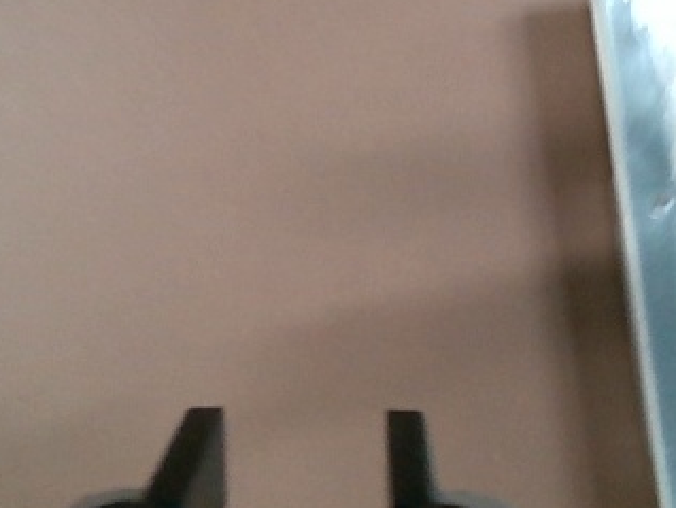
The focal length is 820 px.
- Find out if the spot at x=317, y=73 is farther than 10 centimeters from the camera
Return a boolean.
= true
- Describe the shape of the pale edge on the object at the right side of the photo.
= The pale edge is long, narrow and straight.
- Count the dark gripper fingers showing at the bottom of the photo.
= There are two dark gripper fingers.
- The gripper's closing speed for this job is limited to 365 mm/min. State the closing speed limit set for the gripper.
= The gripper's closing speed limit is 365 mm/min.
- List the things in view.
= A plain brown surface, a shiny blue-grey object with a pale edge, and two dark gripper fingers are in view.
